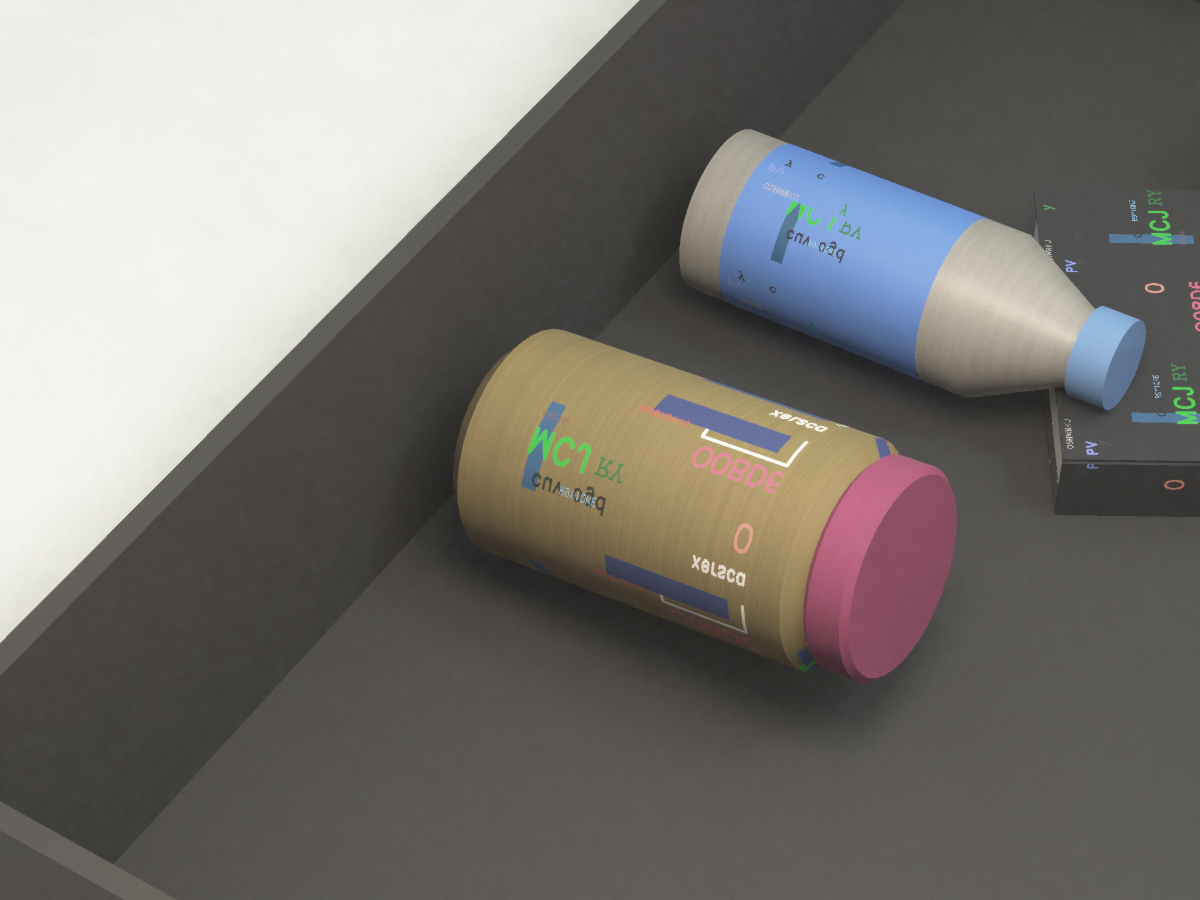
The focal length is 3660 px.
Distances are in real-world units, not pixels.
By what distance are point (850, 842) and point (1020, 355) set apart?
0.172 meters

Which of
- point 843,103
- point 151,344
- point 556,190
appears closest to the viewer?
point 556,190

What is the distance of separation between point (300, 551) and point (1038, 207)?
0.293 m

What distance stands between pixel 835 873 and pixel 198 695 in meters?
0.191

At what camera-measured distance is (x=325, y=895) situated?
1.052 metres

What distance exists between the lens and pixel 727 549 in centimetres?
104.5

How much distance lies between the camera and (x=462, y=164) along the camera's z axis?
1270 mm

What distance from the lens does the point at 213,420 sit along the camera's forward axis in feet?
3.886

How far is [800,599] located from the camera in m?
1.040

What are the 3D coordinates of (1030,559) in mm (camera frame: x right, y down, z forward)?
(134, 34, 1143)

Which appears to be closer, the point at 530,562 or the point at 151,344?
the point at 530,562

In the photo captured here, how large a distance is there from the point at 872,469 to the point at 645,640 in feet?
0.365

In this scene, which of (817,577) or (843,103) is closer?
(817,577)

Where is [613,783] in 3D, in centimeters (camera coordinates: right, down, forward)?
(0.4, 9.8, 108.1)

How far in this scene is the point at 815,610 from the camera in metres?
1.037

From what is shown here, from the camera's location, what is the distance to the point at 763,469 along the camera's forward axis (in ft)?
3.434

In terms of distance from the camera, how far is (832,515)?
103.6cm
